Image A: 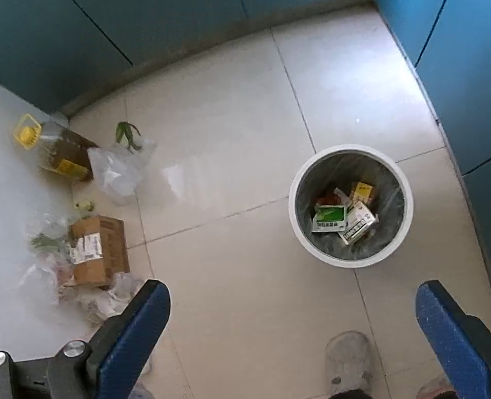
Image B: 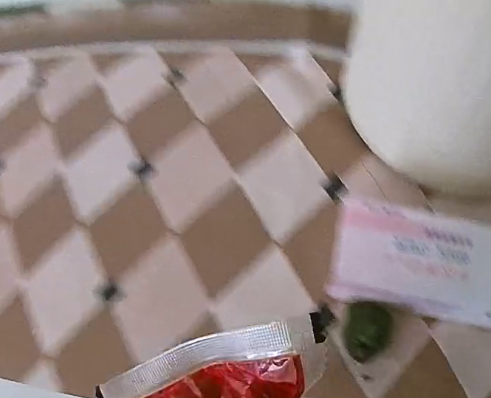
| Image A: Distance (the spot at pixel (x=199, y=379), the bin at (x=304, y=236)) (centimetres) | 56.1 |
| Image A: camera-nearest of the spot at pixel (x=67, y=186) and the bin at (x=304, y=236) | bin at (x=304, y=236) |
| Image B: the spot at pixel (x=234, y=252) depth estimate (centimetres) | 25.4 |
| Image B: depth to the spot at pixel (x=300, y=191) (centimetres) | 27.3 |
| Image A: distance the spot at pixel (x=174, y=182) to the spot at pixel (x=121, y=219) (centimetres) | 21.2 |
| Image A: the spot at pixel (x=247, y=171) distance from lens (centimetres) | 84.8 |
